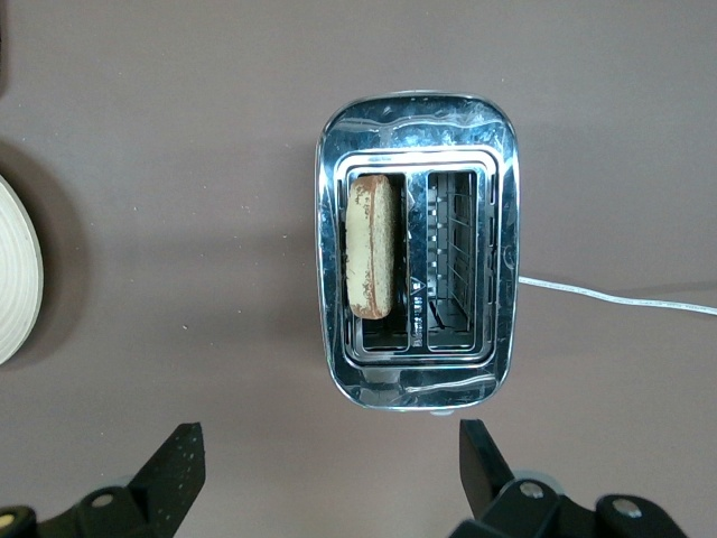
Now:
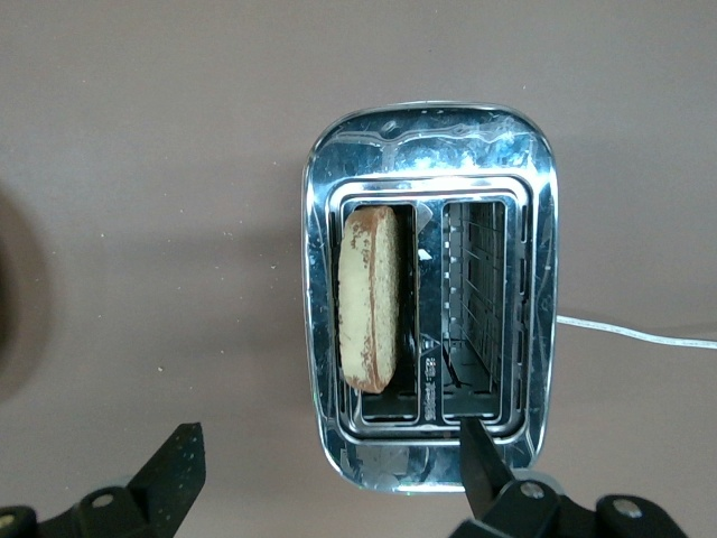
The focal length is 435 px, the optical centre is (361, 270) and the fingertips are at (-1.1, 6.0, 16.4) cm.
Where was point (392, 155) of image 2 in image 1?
[388, 133]
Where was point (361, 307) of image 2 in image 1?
[363, 248]
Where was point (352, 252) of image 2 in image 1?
[356, 207]
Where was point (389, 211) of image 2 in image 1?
[385, 179]
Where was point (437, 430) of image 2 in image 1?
[424, 359]
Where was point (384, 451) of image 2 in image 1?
[381, 373]
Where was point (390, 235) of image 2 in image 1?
[386, 199]
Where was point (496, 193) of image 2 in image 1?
[470, 164]
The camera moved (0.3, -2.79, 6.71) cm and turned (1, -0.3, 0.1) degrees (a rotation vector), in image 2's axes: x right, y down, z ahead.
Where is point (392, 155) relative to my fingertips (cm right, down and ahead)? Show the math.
Same point in image 1: (388, 133)
Lens distortion: small
With the camera's turn undone = (388, 133) rotated by (-1, 0.3, -0.1) degrees = (390, 141)
Parallax in y = 141 - 155 = -14 px
Pixels from centre = 141 - 270 = -129 px
Depth = (focal length * move down - pixels from centre * move ahead) / parallax = (435 * (-2.79) - (-129) * 6.71) / (-14) = (-1213.65 - (-865.59)) / (-14) = -348.06 / (-14) = 24.9 cm
Right of the camera = (x - centre x) * depth / focal length = (392 - 361) * 24.9 / 435 = 1.8 cm
Down from the camera = (y - centre y) * depth / focal length = (155 - 270) * 24.9 / 435 = -6.6 cm
Offset = (right, down, depth) - fingertips = (1.8, -6.6, 24.9) - (-1.1, 6.0, 16.4) = (2.9, -12.6, 8.5) cm
Between the fingers? no
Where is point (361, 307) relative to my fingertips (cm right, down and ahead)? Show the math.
Same point in image 1: (363, 248)
Lens distortion: small
With the camera's turn undone = (363, 248) rotated by (-1, 0.3, -0.1) degrees = (365, 256)
Parallax in y = 256 - 307 = -51 px
Pixels from centre = 256 - 270 = -14 px
Depth = (focal length * move down - pixels from centre * move ahead) / parallax = (435 * (-2.79) - (-14) * 6.71) / (-51) = (-1213.65 - (-93.94)) / (-51) = -1119.71 / (-51) = 22.0 cm
Right of the camera = (x - centre x) * depth / focal length = (361 - 361) * 22.0 / 435 = 0.0 cm
Down from the camera = (y - centre y) * depth / focal length = (307 - 270) * 22.0 / 435 = 1.9 cm
Offset = (right, down, depth) - fingertips = (0.0, 1.9, 22.0) - (-1.1, 6.0, 16.4) = (1.1, -4.1, 5.6) cm
Between the fingers? no
